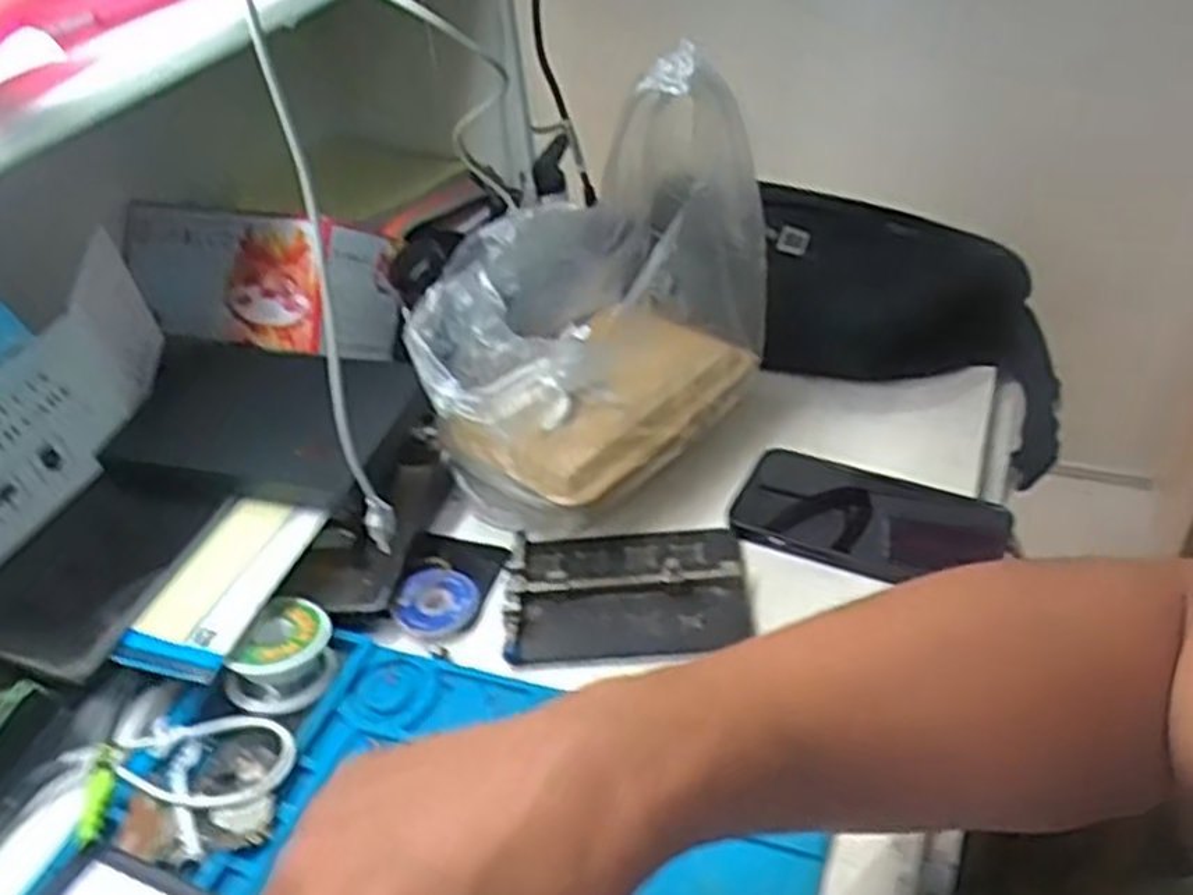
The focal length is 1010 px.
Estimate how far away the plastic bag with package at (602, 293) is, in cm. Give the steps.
Endpoints: (444, 454), (753, 166)
Real size ≈ 24.0 cm
Apparent size = √((753 - 444)² + (454 - 166)²) = 422 px
Depth = focal length · real size / apparent size = 1010 · 24.0 / 422 = 57.4 cm
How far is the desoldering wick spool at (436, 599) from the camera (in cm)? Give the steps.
Endpoints: (394, 603), (481, 603)
Real size ≈ 4.7 cm
Apparent size = 481 - 394 = 87 px
Depth = focal length · real size / apparent size = 1010 · 4.7 / 87 = 54.6 cm
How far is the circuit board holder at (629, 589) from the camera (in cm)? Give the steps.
Endpoints: (503, 606), (750, 598)
Real size ≈ 13.4 cm
Apparent size = √((750 - 503)² + (606 - 598)²) = 247 px
Depth = focal length · real size / apparent size = 1010 · 13.4 / 247 = 54.8 cm
